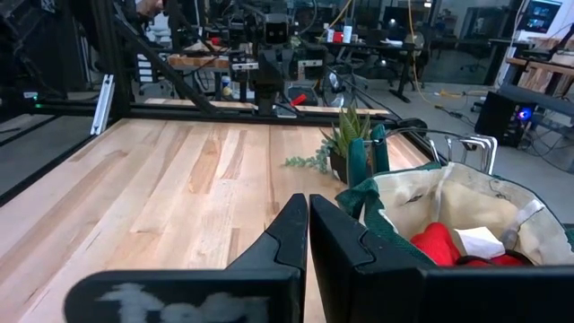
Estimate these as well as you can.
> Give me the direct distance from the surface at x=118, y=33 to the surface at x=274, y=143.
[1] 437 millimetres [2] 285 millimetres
1
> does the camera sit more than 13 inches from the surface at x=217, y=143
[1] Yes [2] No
1
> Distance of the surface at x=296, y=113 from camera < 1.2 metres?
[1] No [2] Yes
2
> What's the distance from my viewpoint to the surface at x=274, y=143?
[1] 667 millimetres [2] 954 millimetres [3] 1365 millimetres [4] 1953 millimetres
1
